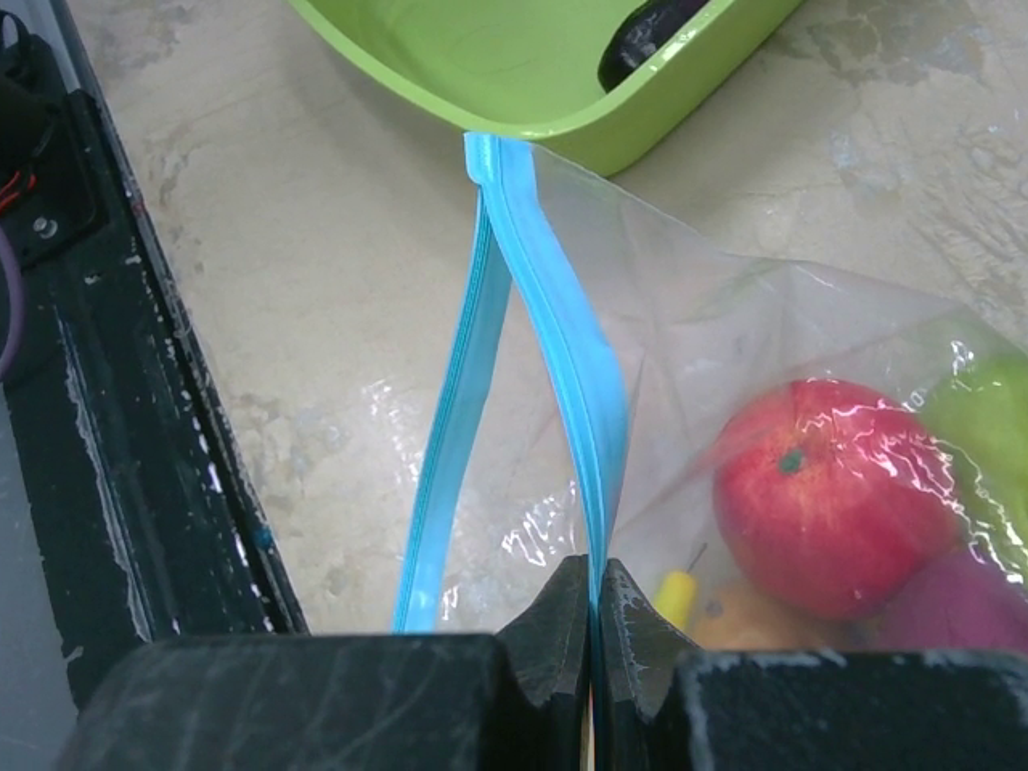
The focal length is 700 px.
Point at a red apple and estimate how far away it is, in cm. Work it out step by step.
Pixel: (836, 497)
Edge pixels: (752, 403), (903, 582)
Size in the image = √((903 − 752)² + (582 − 403)²) = 234 px
Real size ≈ 7.2 cm
Depth = focal length × real size / size in the image = 700 × 7.2 / 234 = 21.5 cm
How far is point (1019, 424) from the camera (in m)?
0.223
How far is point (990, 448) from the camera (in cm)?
22.0
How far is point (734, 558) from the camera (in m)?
0.231
